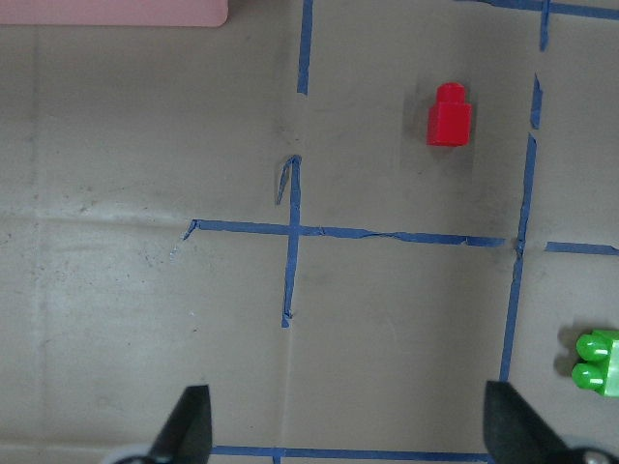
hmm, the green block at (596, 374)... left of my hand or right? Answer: The green block at (596, 374) lies to the gripper's right.
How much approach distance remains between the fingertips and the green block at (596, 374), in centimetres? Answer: Depth-wise, along the approach, the green block at (596, 374) lies in front of the fingers by 29.2 cm.
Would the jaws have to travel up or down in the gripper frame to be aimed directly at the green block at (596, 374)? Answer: For pointing at the green block at (596, 374), the required vertical shift in the tool frame is down.
